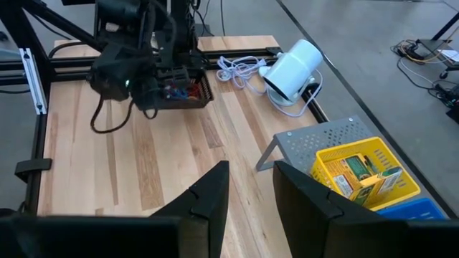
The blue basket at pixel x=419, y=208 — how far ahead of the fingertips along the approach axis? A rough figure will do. 21 cm.
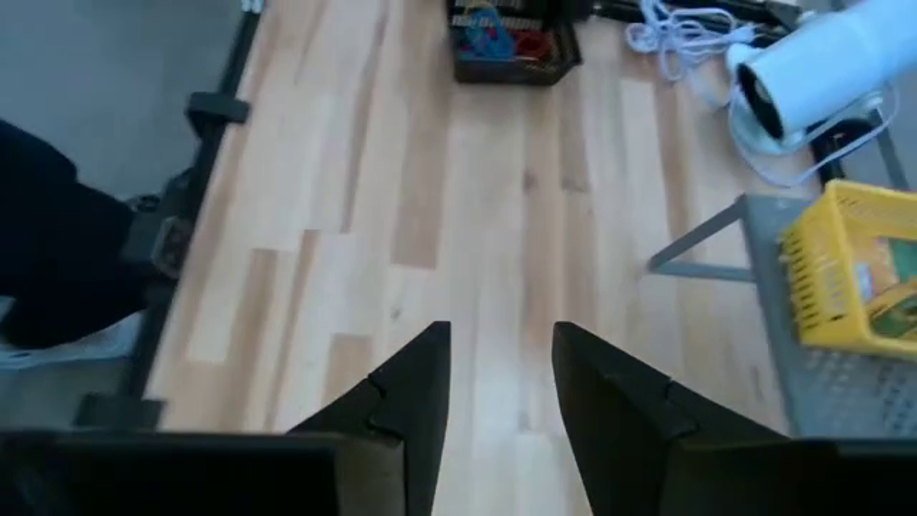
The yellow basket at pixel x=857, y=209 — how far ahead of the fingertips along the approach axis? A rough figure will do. 22 cm.
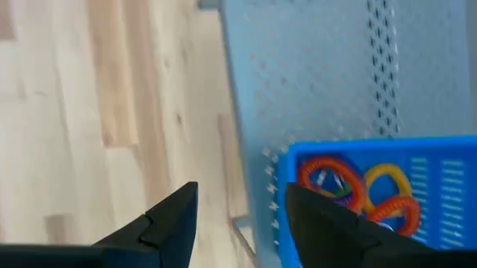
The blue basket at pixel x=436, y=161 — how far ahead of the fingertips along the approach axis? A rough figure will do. 12 cm.
